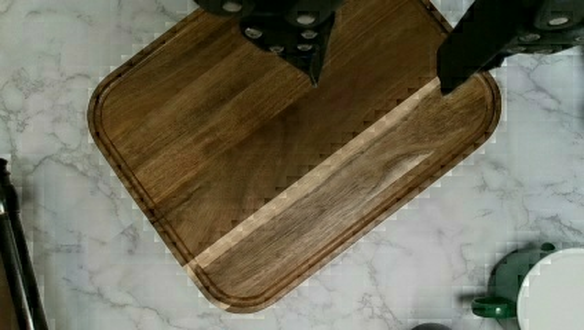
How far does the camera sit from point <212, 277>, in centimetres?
45.3 cm

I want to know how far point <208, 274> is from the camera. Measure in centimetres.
45.4 cm

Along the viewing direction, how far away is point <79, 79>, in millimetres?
492 mm

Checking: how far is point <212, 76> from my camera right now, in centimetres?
47.6 cm

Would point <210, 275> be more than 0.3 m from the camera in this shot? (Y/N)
Y

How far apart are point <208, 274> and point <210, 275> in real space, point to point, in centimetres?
0.2 cm

